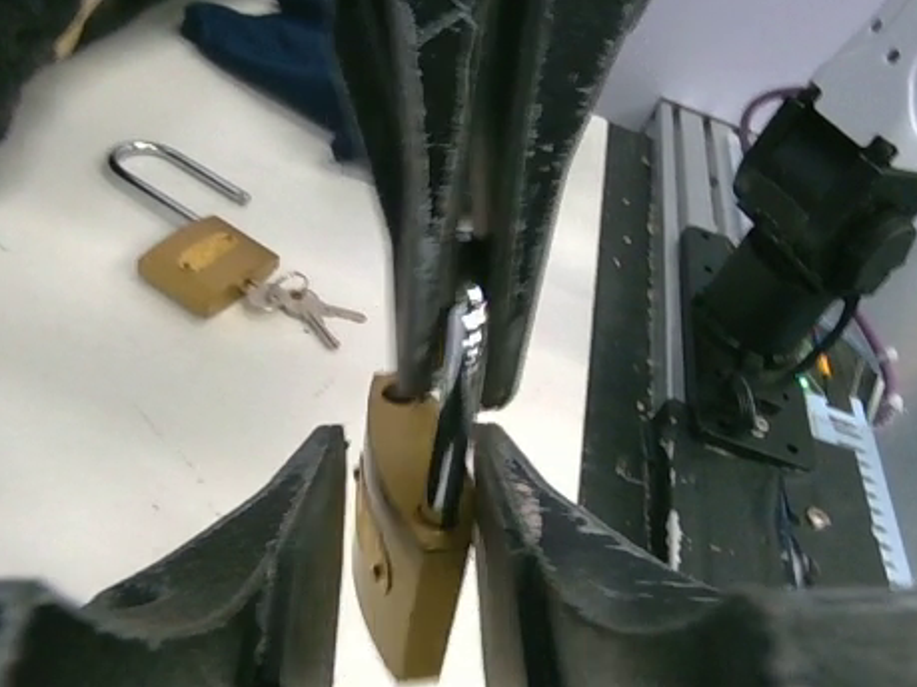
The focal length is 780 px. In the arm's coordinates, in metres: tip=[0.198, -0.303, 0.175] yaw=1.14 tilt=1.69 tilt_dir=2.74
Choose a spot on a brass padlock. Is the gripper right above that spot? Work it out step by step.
Brass padlock: pixel (410, 558)
Spot straight below the gripper: (407, 438)
Offset right in the picture: about 0.001 m
Offset up in the picture: about -0.024 m
Picture right, in the arm's axes = (cos(yaw), sin(yaw)) = (cos(1.14), sin(1.14)) = (0.418, 0.909)
Picture up, in the arm's axes = (-sin(yaw), cos(yaw)) = (-0.909, 0.418)
Move = offset right * picture right + offset up * picture up = 0.001 * (0.418, 0.909) + (-0.024) * (-0.909, 0.418) = (0.022, -0.009) m
Goal = tip + move = (0.198, -0.303) + (0.022, -0.009) = (0.220, -0.312) m
Distance to move = sqrt(0.022^2 + (-0.009)^2) = 0.024 m
Lined up (within 0.02 m)? 0.024 >= 0.02, so no
